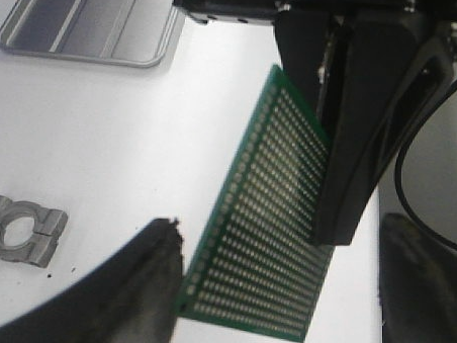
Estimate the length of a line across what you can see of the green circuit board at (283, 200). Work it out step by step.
Actual size ≈ 5.9 cm
Endpoints: (237, 328), (314, 116)
Size in the image = sqrt((314 - 237)^2 + (328 - 116)^2) = 226 px
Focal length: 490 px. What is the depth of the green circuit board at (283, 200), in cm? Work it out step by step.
Depth = focal length * actual size / size in the image = 490 * 5.9 / 226 = 12.8 cm
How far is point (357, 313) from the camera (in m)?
0.316
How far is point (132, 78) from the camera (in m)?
0.421
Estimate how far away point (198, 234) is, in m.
0.345
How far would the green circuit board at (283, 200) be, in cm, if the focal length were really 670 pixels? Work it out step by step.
Depth = focal length * actual size / size in the image = 670 * 5.9 / 226 = 17.5 cm
